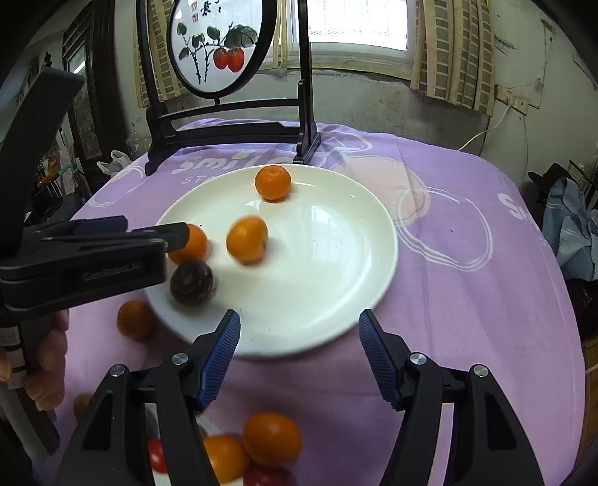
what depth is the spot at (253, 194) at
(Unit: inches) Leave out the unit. 11.8
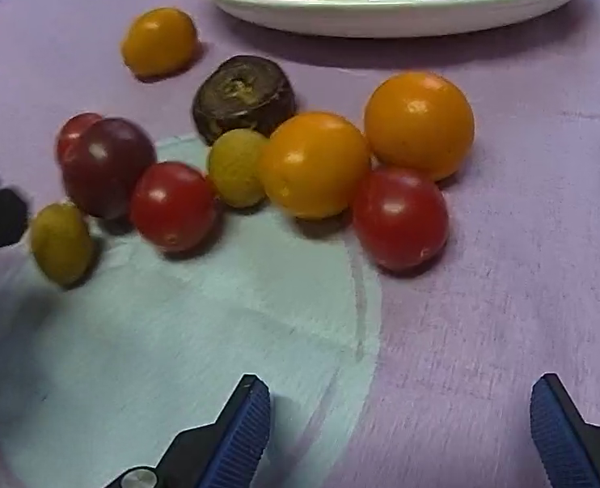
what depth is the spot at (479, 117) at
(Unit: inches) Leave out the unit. 7.4
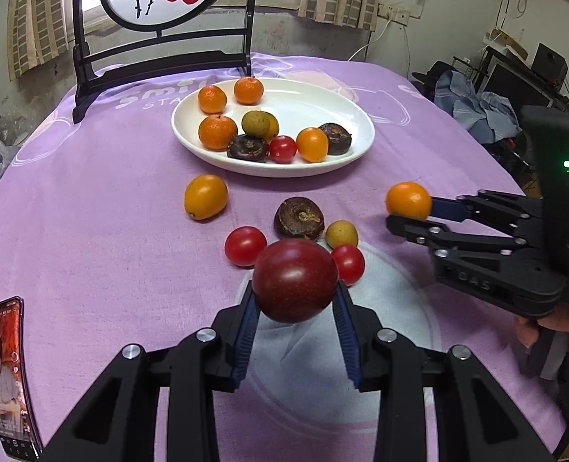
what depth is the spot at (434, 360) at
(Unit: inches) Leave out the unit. 2.6
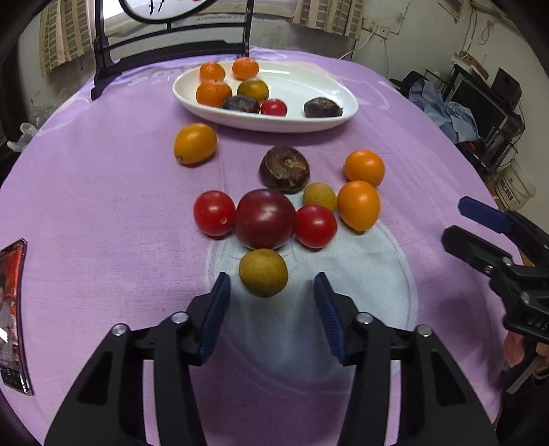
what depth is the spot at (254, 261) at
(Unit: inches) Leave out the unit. 4.5
